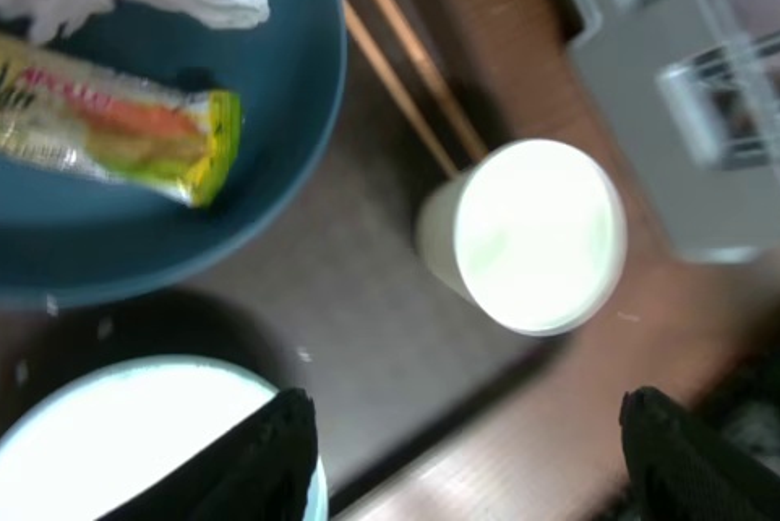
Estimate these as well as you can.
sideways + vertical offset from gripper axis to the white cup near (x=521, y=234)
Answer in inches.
right by 0.9 / down by 0.9

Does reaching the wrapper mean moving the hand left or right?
left

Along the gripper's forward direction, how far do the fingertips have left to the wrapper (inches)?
5.4

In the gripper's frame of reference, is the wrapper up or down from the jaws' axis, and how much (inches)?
up by 0.8

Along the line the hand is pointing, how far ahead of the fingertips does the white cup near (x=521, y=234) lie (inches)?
4.6

